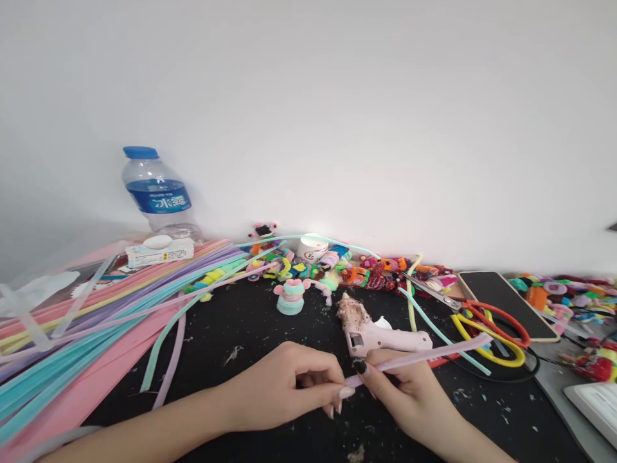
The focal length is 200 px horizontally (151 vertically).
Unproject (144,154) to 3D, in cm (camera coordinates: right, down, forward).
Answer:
(-20.3, -12.8, 28.3)

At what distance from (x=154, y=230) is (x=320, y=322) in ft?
1.096

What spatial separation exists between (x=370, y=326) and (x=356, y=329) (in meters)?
0.020

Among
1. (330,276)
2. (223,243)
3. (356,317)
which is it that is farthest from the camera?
(223,243)

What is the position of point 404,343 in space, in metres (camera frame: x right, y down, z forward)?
(0.126, 0.196, 0.250)

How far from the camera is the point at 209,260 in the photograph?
355 mm

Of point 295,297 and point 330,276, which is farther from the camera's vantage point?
point 330,276

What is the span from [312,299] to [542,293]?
43.3cm

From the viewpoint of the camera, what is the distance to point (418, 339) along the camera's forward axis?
25.5 cm

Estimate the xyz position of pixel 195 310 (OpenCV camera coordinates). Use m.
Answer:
(-0.156, 0.148, 0.308)

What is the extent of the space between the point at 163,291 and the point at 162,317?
4.2cm

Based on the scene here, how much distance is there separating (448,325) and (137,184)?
1.743 feet

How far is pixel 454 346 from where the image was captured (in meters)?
0.146

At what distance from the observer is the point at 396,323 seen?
29.8 cm

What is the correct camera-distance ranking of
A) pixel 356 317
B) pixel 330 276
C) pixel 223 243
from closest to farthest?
pixel 356 317, pixel 330 276, pixel 223 243

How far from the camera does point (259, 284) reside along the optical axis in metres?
0.349

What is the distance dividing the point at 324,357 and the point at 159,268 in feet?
0.934

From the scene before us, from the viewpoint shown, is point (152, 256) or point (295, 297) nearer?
point (295, 297)

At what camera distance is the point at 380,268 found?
329 mm

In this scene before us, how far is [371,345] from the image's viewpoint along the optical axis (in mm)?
249

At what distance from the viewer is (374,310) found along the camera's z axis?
1.042 ft

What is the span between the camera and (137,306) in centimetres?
28.7
